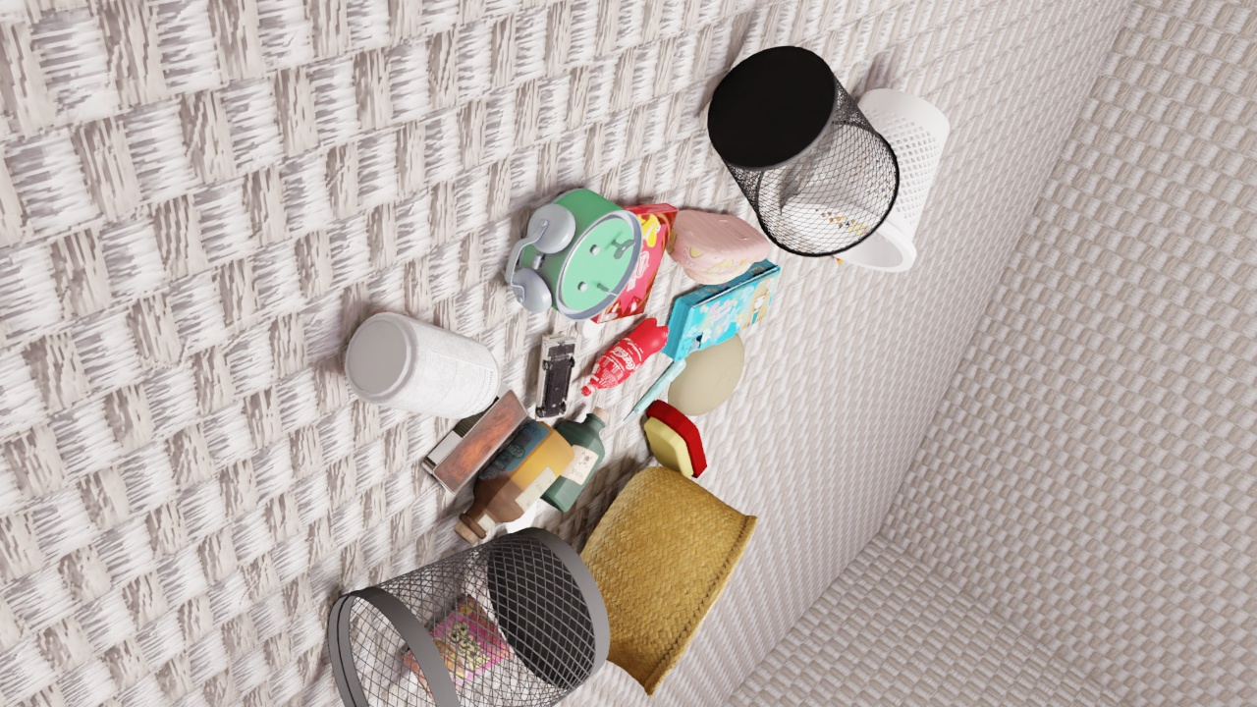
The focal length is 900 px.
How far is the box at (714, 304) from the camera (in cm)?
126.7
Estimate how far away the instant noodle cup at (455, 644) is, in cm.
113.0
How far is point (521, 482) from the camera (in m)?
0.998
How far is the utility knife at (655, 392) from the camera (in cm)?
127.0
